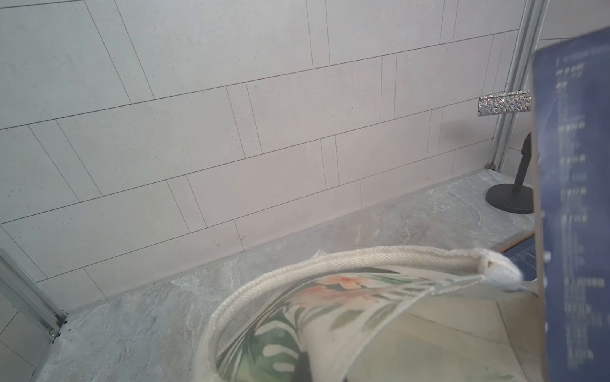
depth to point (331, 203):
645 millimeters.
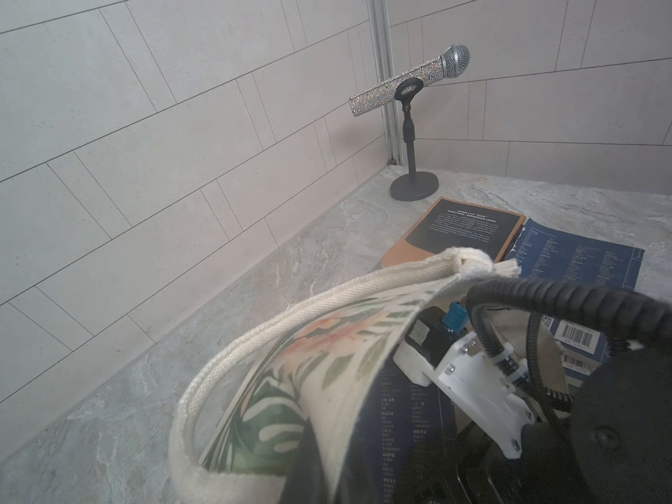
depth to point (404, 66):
723 millimeters.
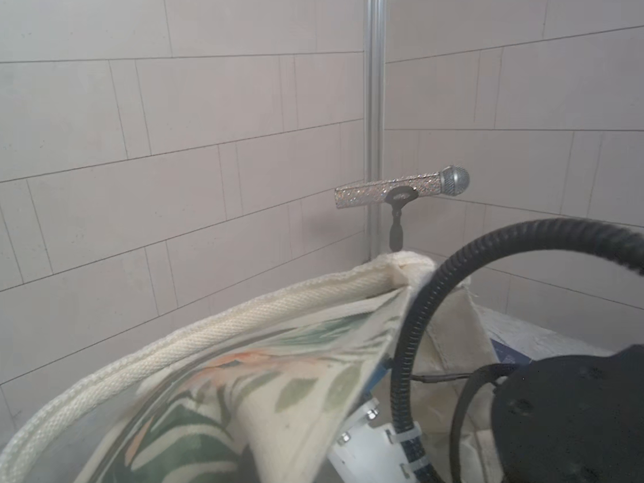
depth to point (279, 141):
739 millimeters.
